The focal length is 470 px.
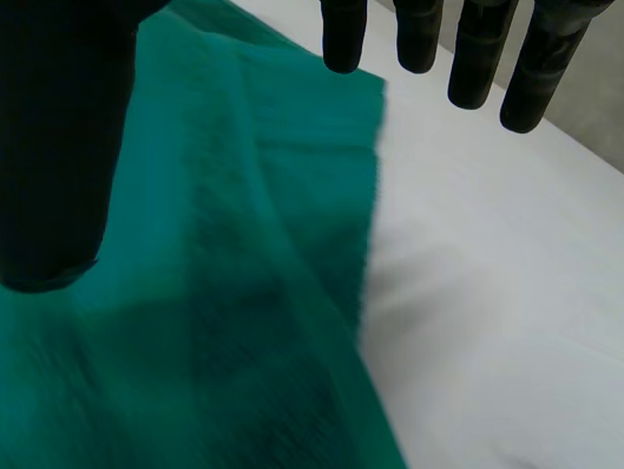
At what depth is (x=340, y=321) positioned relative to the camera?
0.714 feet

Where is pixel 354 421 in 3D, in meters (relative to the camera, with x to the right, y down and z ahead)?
(0.017, 0.074, 0.184)

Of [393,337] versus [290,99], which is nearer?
[393,337]

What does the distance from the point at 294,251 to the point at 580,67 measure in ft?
1.83

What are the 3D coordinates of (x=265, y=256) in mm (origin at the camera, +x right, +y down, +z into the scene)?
(-23, 11, 233)

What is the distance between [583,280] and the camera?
32.5 cm

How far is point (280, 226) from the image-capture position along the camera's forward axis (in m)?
0.26

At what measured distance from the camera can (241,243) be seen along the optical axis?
23.5cm

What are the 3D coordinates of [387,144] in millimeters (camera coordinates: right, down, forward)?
(61, -73, 375)

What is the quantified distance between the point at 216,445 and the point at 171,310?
6.0 centimetres

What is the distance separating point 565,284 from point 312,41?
1.160 ft

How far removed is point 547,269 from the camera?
31.7 centimetres

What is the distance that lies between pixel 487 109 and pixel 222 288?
46.5 cm

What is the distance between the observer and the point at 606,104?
1.918ft

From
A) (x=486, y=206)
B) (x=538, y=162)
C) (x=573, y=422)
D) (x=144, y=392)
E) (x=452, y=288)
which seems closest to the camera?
(x=144, y=392)

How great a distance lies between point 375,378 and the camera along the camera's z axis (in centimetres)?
20.1

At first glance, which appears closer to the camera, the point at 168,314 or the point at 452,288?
the point at 168,314

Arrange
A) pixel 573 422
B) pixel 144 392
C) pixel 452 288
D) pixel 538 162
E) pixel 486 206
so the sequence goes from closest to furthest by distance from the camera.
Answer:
pixel 144 392 → pixel 573 422 → pixel 452 288 → pixel 486 206 → pixel 538 162

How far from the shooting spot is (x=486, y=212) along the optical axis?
34.8cm

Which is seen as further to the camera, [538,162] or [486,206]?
[538,162]

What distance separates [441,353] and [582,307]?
13.6cm

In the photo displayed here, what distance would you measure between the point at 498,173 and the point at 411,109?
0.11 metres

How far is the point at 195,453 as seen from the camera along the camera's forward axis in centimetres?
15.9
